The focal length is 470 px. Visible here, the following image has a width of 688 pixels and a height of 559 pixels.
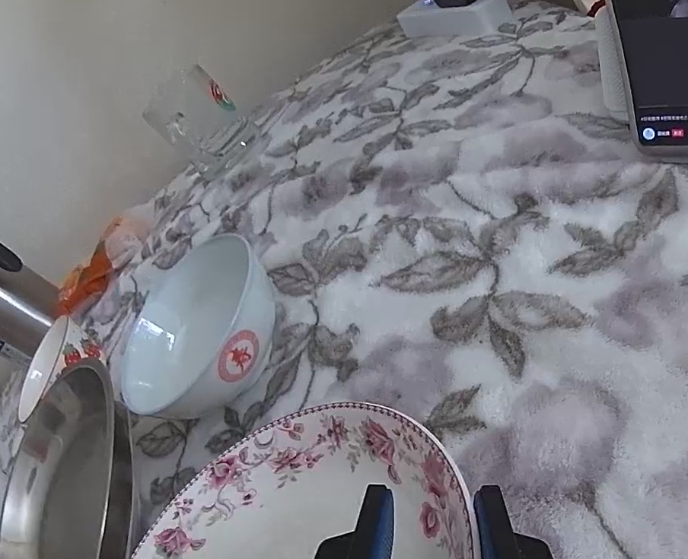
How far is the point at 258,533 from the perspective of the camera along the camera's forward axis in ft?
0.61

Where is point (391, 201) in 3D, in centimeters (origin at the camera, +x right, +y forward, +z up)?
(2.8, 28.4, 4.8)

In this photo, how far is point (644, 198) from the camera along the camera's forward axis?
18.6 cm

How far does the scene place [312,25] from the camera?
57.1 cm

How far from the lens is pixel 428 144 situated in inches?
12.12

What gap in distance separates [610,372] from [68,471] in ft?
1.26

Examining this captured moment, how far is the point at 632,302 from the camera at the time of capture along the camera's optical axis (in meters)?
0.16

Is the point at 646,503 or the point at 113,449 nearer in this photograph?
the point at 646,503

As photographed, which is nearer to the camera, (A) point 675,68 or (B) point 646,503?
(B) point 646,503

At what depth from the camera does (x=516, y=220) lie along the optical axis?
0.22 m

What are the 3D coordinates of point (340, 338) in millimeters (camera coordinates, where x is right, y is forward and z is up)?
(-2, 243, -31)

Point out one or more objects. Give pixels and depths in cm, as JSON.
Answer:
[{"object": "propped phone", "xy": [685, 30], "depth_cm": 16.8}, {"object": "plate", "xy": [281, 547], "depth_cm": 17.7}]

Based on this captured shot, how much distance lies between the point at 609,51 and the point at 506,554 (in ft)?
0.81

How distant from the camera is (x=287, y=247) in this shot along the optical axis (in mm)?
326

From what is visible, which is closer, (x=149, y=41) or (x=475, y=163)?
(x=475, y=163)

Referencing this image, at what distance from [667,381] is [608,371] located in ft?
0.08

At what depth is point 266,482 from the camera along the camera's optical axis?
0.647 feet

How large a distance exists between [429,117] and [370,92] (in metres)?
0.11
